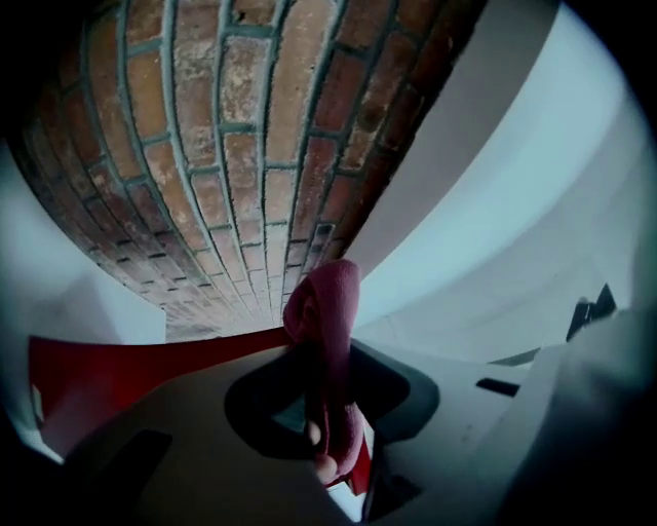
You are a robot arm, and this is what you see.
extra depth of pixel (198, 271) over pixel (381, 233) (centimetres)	8
